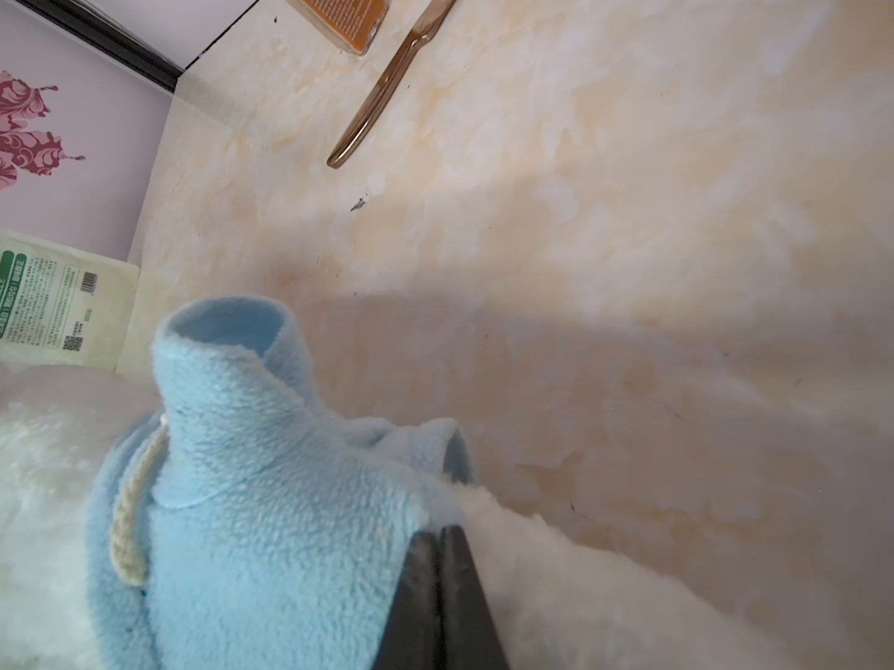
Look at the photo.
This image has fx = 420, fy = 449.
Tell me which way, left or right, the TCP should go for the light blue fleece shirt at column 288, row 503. left
